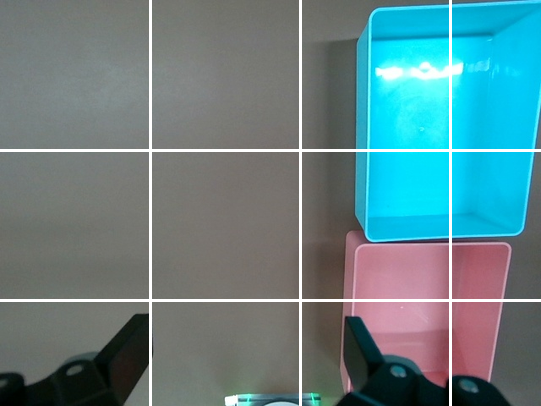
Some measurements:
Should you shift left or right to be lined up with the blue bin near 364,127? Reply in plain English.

I'd say right.

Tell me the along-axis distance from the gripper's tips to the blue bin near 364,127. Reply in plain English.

28.9 centimetres in the pointing direction.

